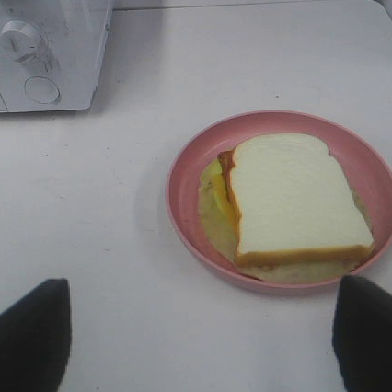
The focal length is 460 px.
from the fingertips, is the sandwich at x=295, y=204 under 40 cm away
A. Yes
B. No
A. Yes
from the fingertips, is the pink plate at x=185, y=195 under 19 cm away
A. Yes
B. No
B. No
